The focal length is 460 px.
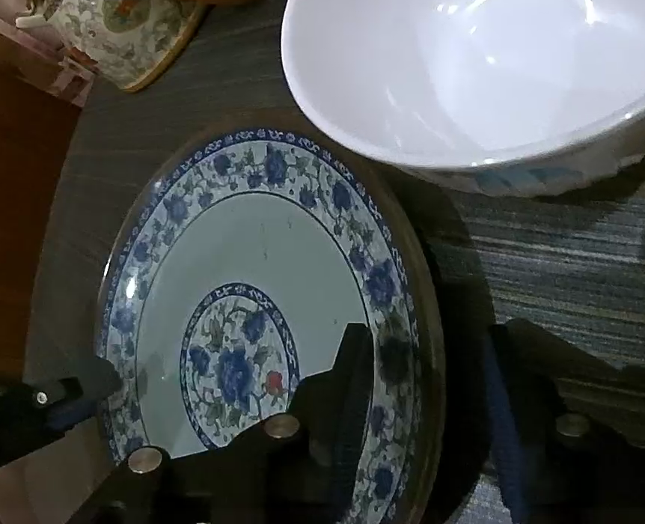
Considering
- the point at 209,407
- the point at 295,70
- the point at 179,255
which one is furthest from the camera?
the point at 179,255

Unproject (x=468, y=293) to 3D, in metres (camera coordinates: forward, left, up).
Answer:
(0.131, -0.043, -0.010)

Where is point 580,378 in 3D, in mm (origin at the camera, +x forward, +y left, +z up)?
(107, -67, -33)

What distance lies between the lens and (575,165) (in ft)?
0.23

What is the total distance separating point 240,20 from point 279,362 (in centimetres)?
19.5

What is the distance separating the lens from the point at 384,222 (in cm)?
12.9

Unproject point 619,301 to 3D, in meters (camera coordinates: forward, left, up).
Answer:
(0.103, -0.077, -0.012)

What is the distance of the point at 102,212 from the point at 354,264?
0.23m

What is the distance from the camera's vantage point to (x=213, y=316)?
191 mm

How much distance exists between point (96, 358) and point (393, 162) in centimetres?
17.9

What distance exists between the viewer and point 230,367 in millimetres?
180

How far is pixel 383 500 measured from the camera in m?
0.12

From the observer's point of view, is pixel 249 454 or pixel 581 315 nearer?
pixel 249 454

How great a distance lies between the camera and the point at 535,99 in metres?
0.12

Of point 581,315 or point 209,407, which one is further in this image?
point 209,407

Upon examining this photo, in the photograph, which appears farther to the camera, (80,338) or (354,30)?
(80,338)

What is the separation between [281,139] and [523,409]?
124 millimetres

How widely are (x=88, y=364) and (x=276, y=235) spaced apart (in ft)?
0.37

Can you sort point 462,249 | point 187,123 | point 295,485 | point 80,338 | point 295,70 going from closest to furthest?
point 295,485 < point 295,70 < point 462,249 < point 187,123 < point 80,338

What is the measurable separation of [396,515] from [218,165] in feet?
0.49

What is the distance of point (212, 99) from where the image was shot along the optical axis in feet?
0.78

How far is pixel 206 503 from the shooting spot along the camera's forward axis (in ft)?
0.23

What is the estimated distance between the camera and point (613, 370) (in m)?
0.10
